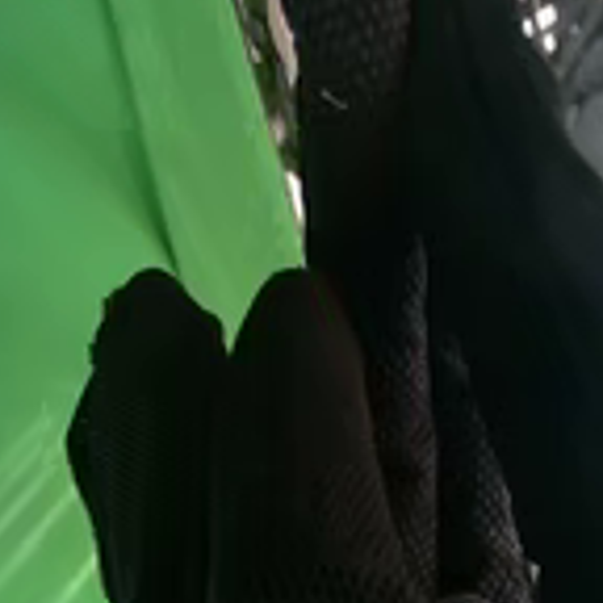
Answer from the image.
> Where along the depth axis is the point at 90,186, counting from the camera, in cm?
Somewhere near 110.7 cm.
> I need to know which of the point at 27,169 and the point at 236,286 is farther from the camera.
The point at 236,286 is deeper.
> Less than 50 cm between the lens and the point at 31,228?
no
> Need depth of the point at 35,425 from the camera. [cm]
It's 102.0 cm away.
